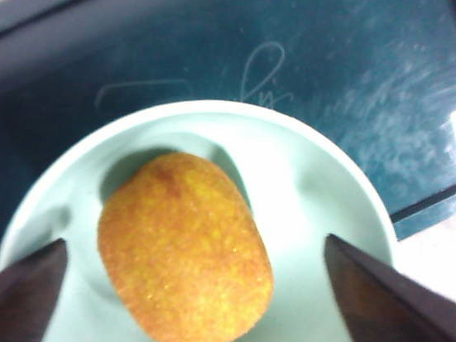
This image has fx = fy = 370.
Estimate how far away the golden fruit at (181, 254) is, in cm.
12.8
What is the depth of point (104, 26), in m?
0.156
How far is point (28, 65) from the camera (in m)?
0.156
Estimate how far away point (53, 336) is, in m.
0.137
